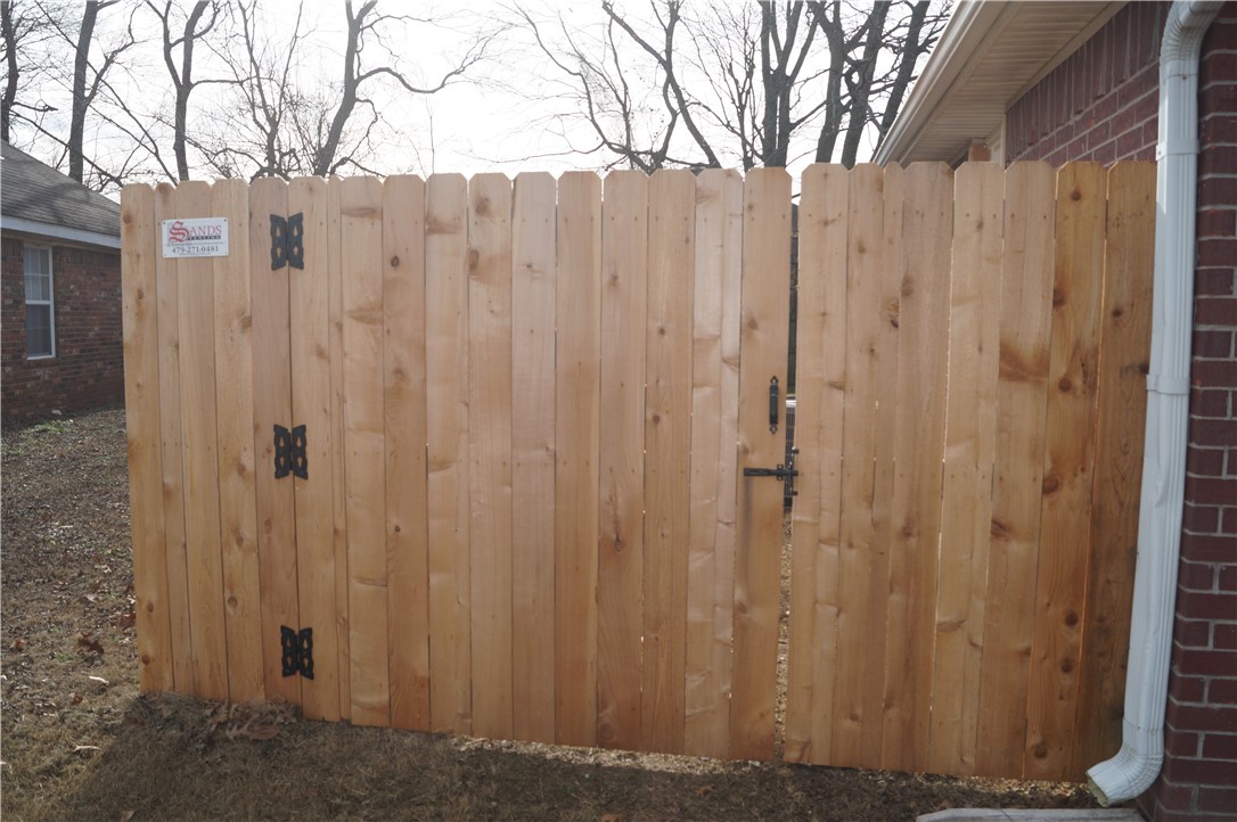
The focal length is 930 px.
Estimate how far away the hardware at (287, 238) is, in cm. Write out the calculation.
Opposite edges: (297, 213), (298, 269)
Physical span ≈ 18.2 cm
Span in pixels = √((298 - 297)² + (269 - 213)²) = 56 px
Distance from the camera = focal length · physical span / span in pixels = 930 · 18.2 / 56 = 302.2 cm
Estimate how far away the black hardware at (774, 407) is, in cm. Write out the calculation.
Opposite edges: (774, 375), (774, 432)
Physical span ≈ 17.0 cm
Span in pixels = 432 - 375 = 57 px
Distance from the camera = focal length · physical span / span in pixels = 930 · 17.0 / 57 = 277.4 cm
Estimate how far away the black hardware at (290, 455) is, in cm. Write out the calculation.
Opposite edges: (300, 424), (301, 479)
Physical span ≈ 18.2 cm
Span in pixels = √((301 - 300)² + (479 - 424)²) = 55 px
Distance from the camera = focal length · physical span / span in pixels = 930 · 18.2 / 55 = 307.7 cm
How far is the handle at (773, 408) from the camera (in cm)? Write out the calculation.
Opposite edges: (774, 376), (774, 433)
Physical span ≈ 17.0 cm
Span in pixels = 433 - 376 = 57 px
Distance from the camera = focal length · physical span / span in pixels = 930 · 17.0 / 57 = 277.4 cm
